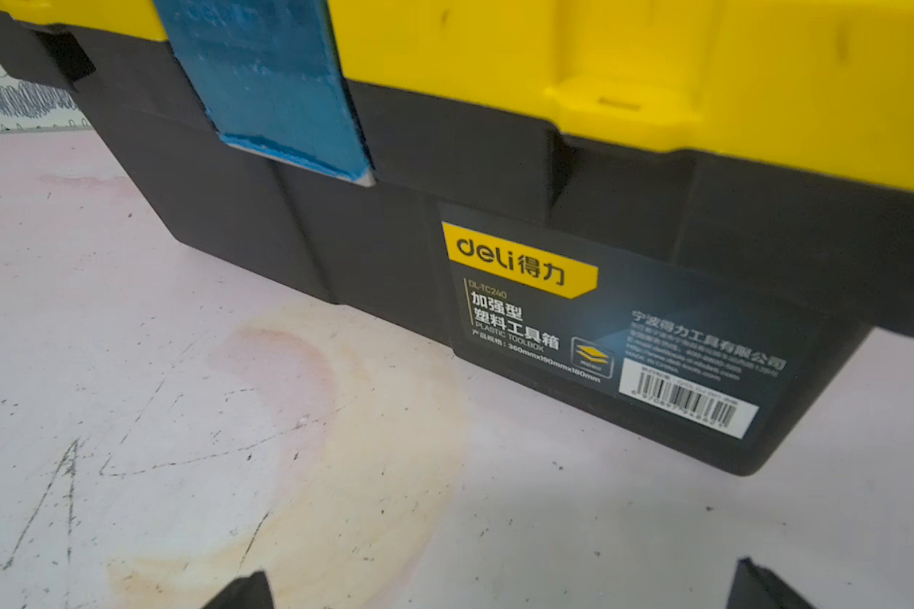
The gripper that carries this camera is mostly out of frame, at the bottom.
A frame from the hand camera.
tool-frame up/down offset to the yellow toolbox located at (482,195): up: 6 centimetres
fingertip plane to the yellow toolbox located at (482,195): 6 centimetres
